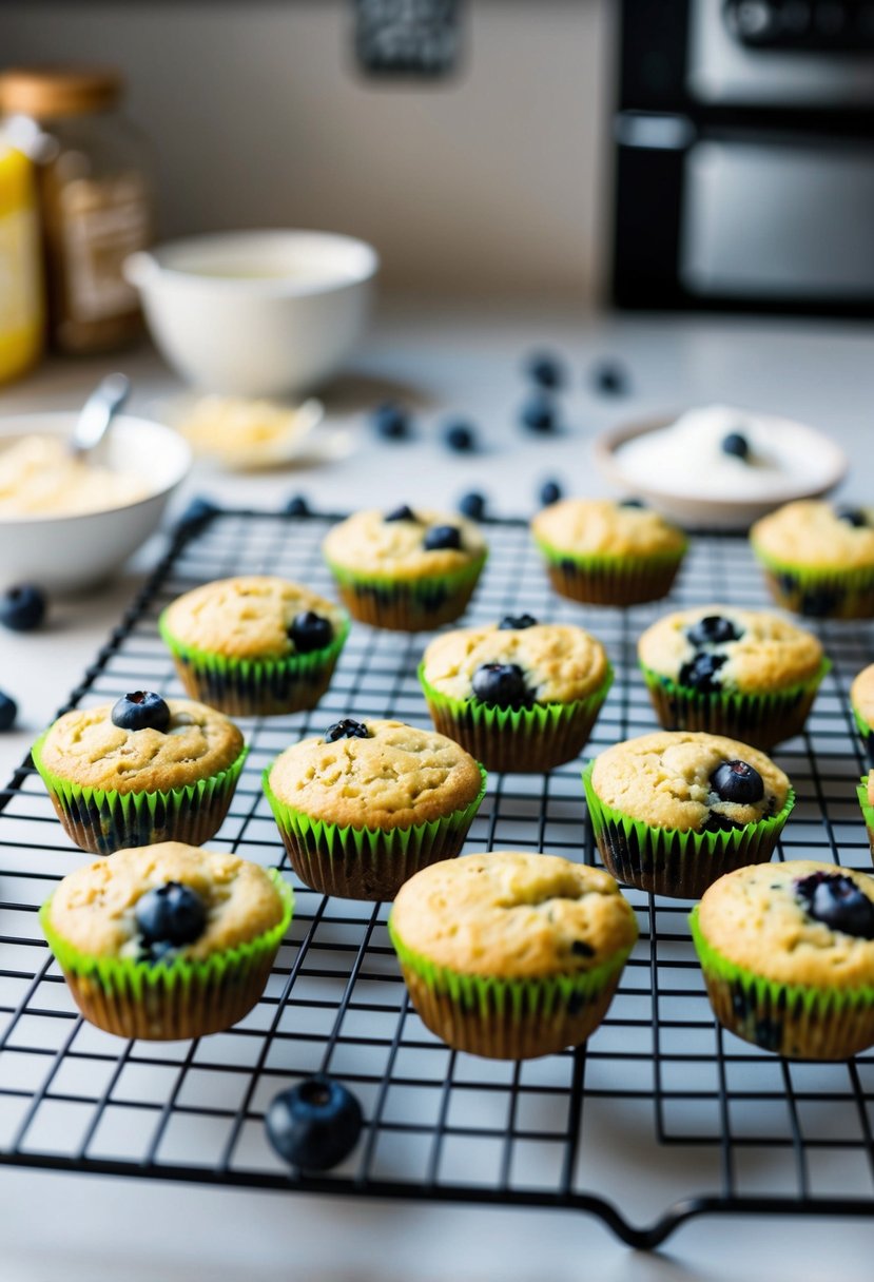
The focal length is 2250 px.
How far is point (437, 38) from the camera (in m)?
1.227
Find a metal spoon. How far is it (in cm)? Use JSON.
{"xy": [99, 414], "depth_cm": 93.5}
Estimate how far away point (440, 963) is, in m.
0.599
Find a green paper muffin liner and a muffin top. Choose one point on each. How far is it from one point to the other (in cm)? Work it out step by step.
Green paper muffin liner: pixel (171, 984), depth ~ 59.4 cm
Muffin top: pixel (515, 917), depth ~ 60.8 cm
Offset in the image plane ~ 9.3 cm
Depth offset = 60.8 - 59.4 = 1.4 cm
Total distance = sqrt(offset in the image plane**2 + depth offset**2) = sqrt(9.3**2 + 1.4**2) = 9.4 cm
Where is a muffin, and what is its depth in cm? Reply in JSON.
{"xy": [168, 938], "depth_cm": 60.0}
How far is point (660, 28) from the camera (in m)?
1.149
